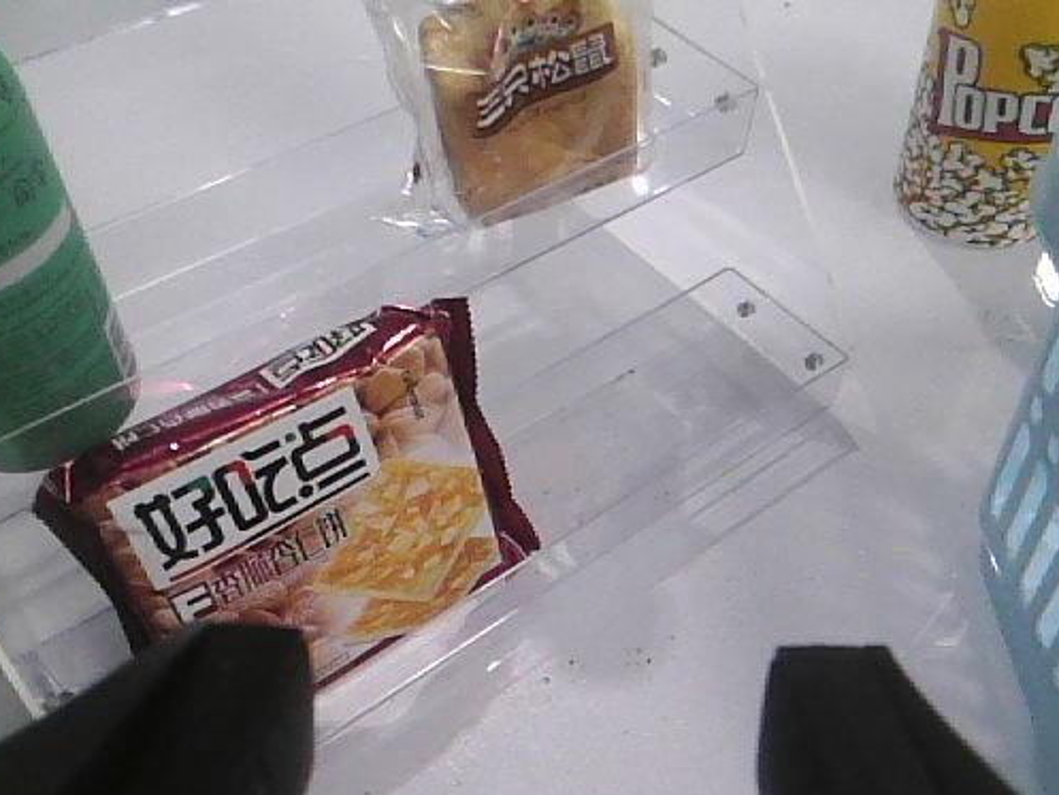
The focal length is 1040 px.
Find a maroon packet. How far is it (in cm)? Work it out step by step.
Pixel: (327, 495)
Endpoints: (117, 609), (489, 427)
Size in the image = √((489 − 117)² + (609 − 427)²) = 414 px
Actual size ≈ 13.6 cm
Distance from the camera = focal length × actual size ÷ size in the image = 1040 × 13.6 ÷ 414 = 34.2 cm
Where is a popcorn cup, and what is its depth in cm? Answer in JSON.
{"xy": [1008, 65], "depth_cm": 48.3}
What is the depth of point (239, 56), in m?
0.68
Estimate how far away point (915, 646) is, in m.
0.42
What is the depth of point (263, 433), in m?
0.32
